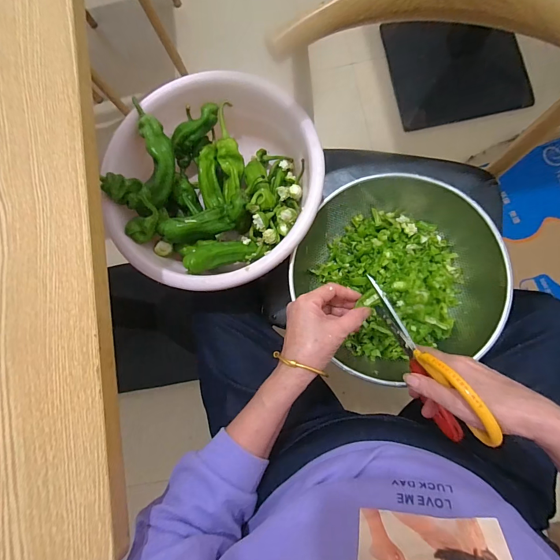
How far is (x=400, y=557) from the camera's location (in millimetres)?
243

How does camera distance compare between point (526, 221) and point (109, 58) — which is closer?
point (526, 221)

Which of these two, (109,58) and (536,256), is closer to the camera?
(536,256)

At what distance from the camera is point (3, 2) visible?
0.35 metres

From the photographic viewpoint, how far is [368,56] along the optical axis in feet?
3.48

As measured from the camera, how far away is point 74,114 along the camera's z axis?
1.063 ft

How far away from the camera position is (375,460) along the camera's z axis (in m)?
0.34

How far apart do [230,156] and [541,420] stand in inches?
20.58

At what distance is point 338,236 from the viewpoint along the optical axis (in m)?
0.57

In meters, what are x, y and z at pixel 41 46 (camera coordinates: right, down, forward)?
(-0.241, -0.237, 0.339)

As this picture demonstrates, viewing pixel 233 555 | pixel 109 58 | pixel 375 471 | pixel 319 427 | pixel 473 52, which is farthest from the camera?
pixel 109 58

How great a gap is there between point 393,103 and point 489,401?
101.6 centimetres

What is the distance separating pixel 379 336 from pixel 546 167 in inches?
34.38

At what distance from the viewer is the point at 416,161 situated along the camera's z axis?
0.61 meters

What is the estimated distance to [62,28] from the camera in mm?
342

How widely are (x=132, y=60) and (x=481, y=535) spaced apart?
5.564 feet

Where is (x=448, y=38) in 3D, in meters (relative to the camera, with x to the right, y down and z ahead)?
(0.476, -0.684, 0.922)

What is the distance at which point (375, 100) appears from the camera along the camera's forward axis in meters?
1.05

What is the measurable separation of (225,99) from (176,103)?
3.10 inches

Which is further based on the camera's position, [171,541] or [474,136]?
[474,136]

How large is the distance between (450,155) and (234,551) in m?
1.09

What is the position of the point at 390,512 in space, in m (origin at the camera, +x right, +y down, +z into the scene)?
(0.096, 0.202, 0.287)

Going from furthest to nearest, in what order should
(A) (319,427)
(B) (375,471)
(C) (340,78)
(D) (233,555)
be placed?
(C) (340,78) → (A) (319,427) → (B) (375,471) → (D) (233,555)
